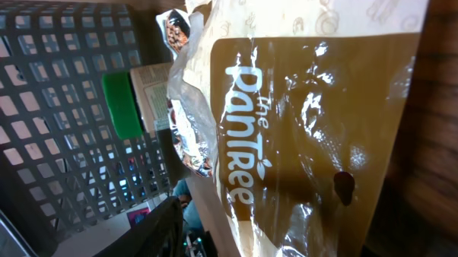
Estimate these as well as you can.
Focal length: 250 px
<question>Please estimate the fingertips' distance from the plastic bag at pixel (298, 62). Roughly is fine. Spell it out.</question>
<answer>fifty-nine millimetres</answer>
